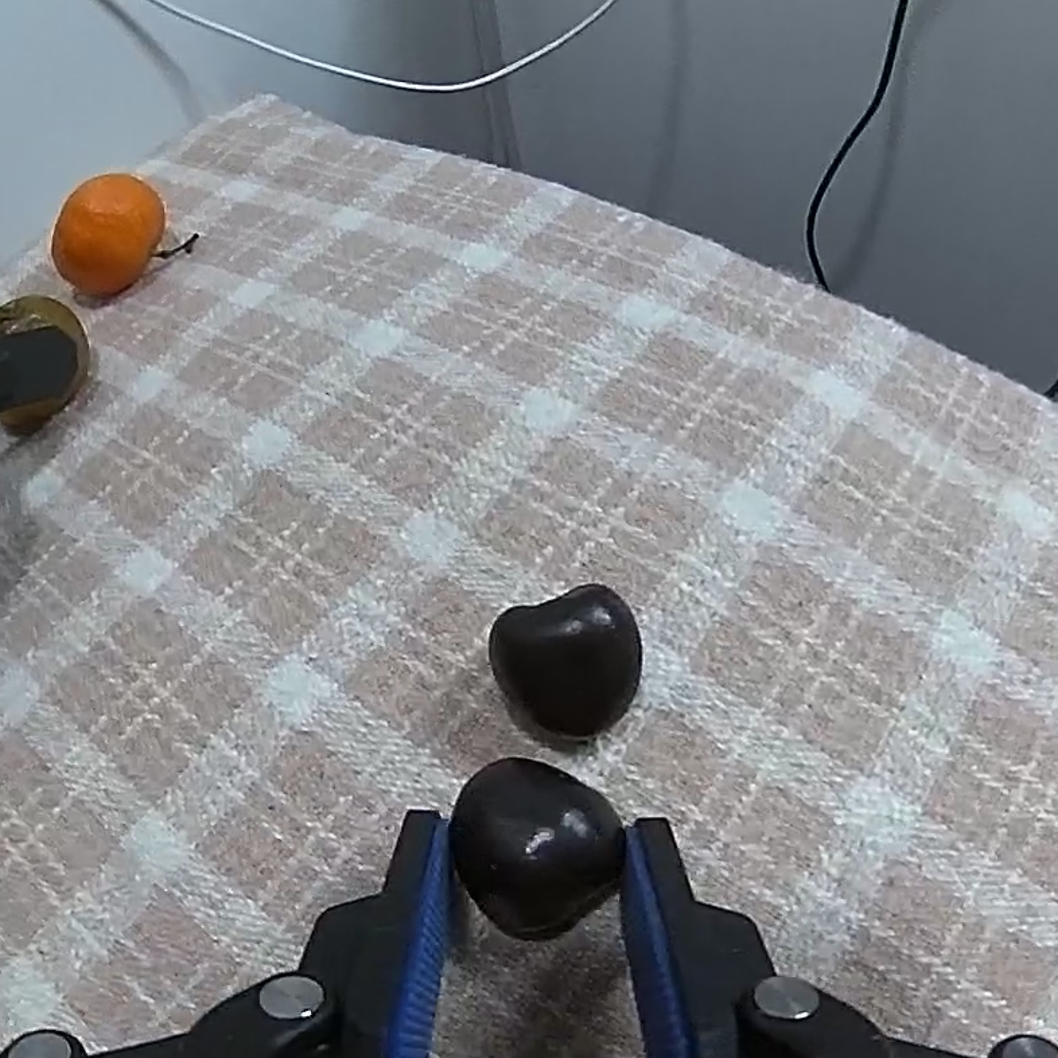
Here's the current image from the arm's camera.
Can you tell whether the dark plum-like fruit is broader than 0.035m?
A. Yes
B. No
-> B
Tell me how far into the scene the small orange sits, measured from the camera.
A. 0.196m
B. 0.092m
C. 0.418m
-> A
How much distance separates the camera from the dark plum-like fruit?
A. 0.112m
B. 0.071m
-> A
